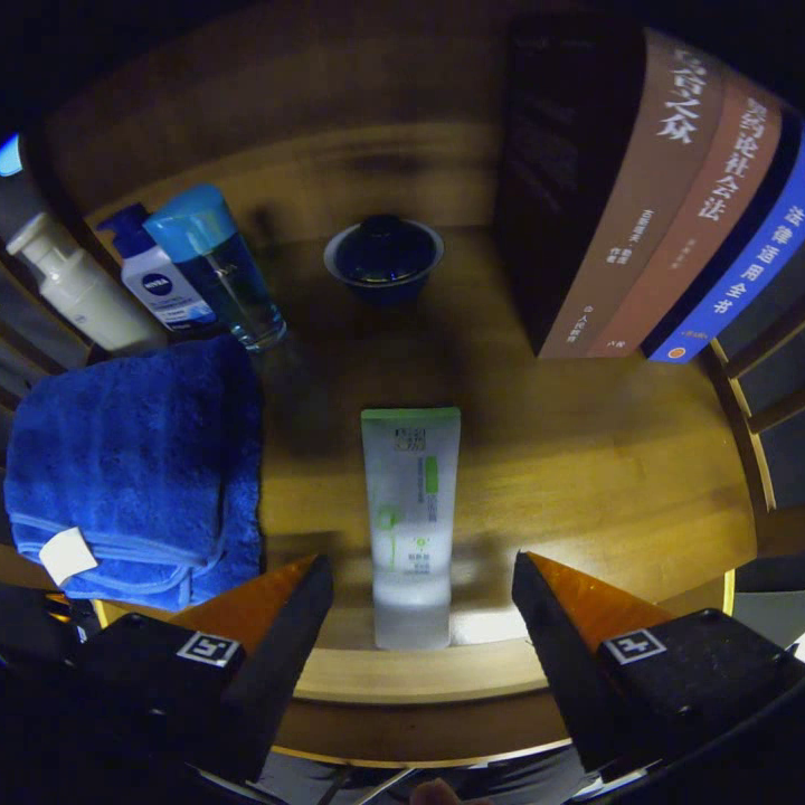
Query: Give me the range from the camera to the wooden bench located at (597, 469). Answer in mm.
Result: Maybe 200 mm.
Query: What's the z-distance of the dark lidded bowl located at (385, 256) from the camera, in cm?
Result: The depth is 20.5 cm.
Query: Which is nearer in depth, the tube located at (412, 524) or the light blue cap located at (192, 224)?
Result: The light blue cap, I think.
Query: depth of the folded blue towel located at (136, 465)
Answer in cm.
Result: Estimated at 13.8 cm.
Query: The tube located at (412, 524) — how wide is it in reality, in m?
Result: My estimate is 0.044 m.
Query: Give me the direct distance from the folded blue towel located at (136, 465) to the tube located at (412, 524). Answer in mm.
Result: Roughly 147 mm.
